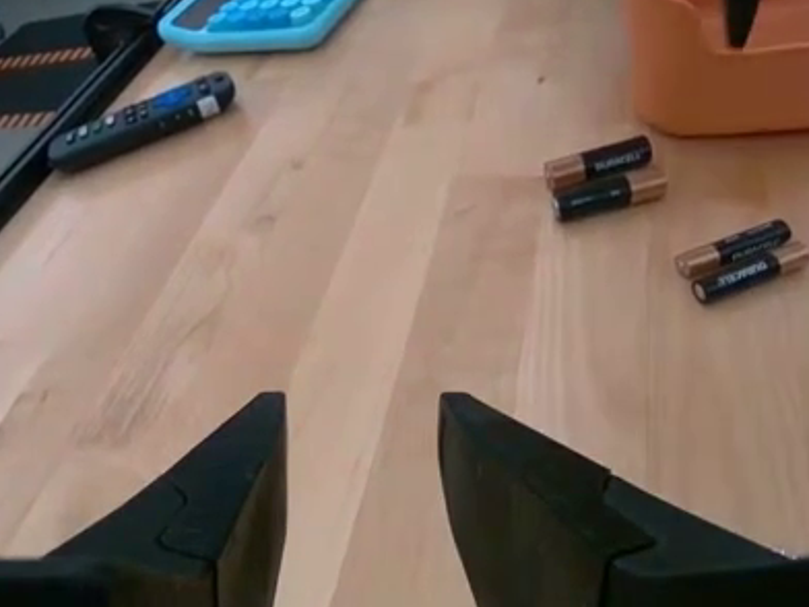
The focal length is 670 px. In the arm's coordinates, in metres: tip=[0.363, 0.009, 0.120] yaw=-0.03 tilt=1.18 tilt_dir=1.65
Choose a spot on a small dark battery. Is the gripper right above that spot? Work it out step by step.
Small dark battery: at (774, 263)
Going straight down, the gripper lands: below the image
Gap right in the image: about 0.142 m
Gap up in the image: about 0.131 m
Image right, in the arm's axes = (cos(yaw), sin(yaw)) = (cos(-0.03), sin(-0.03)) = (1.000, -0.030)
Image up, in the arm's axes = (-sin(yaw), cos(yaw)) = (0.030, 1.000)
Move = gap right * image right + gap up * image up = 0.142 * (1.000, -0.030) + 0.131 * (0.030, 1.000) = (0.146, 0.127) m
Target = tip + move = (0.363, 0.009) + (0.146, 0.127) = (0.509, 0.136) m
Length of the move = sqrt(0.146^2 + 0.127^2) = 0.194 m
Lined up (within 0.02 m)? 0.194 >= 0.02, so no
